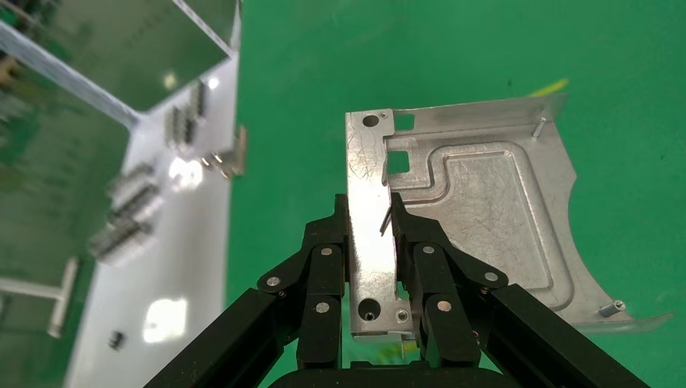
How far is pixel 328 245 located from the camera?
129 millimetres

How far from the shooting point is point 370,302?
0.144 metres
